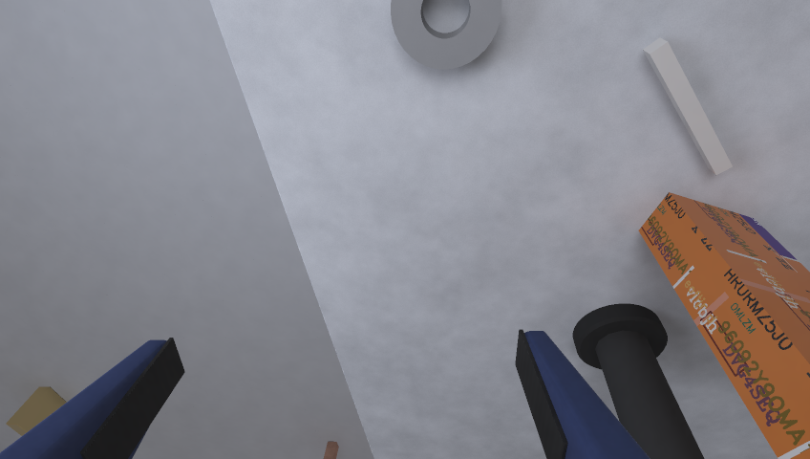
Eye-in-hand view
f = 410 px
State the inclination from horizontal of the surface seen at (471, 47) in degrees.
0
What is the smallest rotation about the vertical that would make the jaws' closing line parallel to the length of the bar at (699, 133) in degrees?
49
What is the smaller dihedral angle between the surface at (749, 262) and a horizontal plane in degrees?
90
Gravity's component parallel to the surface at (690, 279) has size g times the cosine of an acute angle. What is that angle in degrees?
0
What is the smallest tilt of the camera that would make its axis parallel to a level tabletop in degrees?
53
